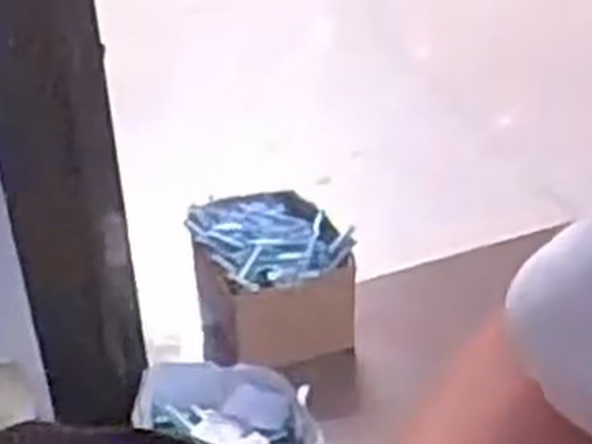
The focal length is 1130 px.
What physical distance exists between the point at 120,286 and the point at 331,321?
0.806 feet

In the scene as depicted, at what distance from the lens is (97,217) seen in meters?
1.041

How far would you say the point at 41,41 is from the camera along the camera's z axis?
1.002m

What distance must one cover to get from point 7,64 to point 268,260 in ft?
1.135

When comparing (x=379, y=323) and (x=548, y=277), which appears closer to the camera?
(x=548, y=277)

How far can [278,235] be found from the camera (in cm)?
121.8

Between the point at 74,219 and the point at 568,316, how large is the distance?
2.406ft

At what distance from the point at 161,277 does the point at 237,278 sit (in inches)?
50.87

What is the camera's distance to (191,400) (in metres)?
1.106

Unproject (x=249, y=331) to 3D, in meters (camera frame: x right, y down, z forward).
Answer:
(-0.049, 0.116, 1.197)

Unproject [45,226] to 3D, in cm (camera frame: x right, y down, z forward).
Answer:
(-22.3, 0.4, 102.7)

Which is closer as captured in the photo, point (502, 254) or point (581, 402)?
point (581, 402)

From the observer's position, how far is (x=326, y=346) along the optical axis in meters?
1.241

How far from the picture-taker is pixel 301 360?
1.241m

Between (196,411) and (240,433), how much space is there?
0.159ft

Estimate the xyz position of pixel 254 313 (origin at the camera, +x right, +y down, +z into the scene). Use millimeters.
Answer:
(-43, 95, 1184)

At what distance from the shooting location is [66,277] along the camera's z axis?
1060 mm

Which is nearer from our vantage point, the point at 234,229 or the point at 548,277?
the point at 548,277

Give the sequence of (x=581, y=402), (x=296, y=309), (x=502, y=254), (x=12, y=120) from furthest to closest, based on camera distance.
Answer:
(x=502, y=254) → (x=296, y=309) → (x=12, y=120) → (x=581, y=402)

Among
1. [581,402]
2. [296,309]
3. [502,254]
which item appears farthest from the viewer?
[502,254]

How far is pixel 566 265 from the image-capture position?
365mm

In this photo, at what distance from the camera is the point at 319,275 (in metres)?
1.189

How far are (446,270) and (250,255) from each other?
0.255 meters
